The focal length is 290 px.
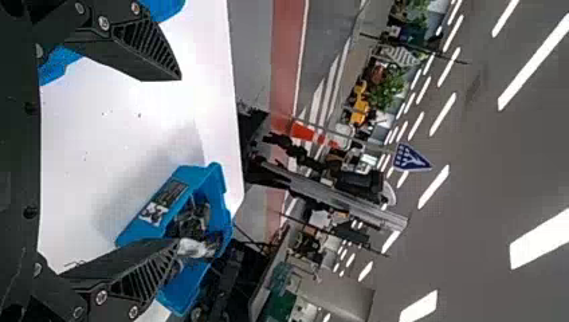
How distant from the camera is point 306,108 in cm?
506.0

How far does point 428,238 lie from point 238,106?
4.298 m

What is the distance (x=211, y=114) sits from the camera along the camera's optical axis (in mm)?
616

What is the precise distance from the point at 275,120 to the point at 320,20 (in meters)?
1.540

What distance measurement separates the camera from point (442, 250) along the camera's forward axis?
14.093 ft

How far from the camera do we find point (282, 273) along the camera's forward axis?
110.89 inches

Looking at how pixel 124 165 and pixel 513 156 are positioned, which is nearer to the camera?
pixel 124 165

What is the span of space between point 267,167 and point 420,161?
8.003 ft

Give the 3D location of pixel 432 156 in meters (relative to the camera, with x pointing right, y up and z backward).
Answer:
(3.301, 0.081, -6.454)

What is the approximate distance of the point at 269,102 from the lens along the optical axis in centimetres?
326.3

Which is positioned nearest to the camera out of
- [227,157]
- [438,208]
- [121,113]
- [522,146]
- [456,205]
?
[121,113]

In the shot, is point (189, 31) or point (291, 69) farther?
point (291, 69)

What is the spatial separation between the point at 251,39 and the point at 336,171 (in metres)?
1.287

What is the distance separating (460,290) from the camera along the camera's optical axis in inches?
133.53

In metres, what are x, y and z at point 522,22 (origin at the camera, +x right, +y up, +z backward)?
(3.665, 2.128, -4.436)

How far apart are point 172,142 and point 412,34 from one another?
33.316 feet

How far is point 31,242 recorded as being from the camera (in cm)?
9.1

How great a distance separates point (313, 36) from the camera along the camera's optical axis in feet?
13.007

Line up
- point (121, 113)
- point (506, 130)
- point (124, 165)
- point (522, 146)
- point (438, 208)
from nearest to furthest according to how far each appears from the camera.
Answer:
point (121, 113) → point (124, 165) → point (522, 146) → point (506, 130) → point (438, 208)

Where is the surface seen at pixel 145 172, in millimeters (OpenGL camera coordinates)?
(-233, -21, -484)

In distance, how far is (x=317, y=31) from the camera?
158.95 inches

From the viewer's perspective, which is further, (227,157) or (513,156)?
(513,156)

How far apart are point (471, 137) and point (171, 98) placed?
17.554 feet
